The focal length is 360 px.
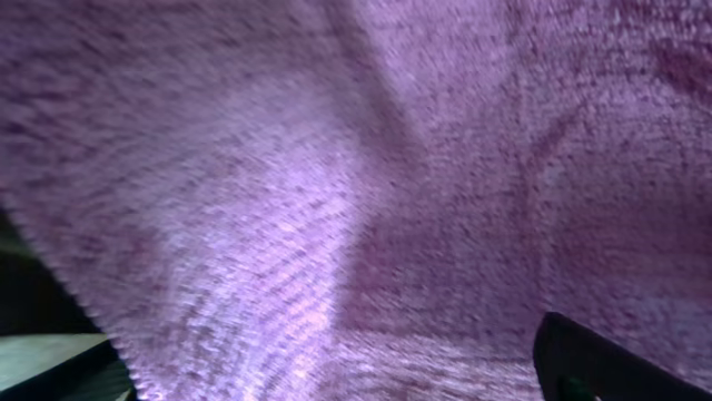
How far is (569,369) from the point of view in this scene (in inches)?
3.14

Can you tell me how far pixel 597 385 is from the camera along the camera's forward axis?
0.071 meters

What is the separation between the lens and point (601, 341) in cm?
7.5

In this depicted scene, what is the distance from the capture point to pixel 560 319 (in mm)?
86

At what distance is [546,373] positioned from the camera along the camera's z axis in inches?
3.48

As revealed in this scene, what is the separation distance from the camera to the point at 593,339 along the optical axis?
0.248ft

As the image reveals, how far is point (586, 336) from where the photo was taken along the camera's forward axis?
76mm
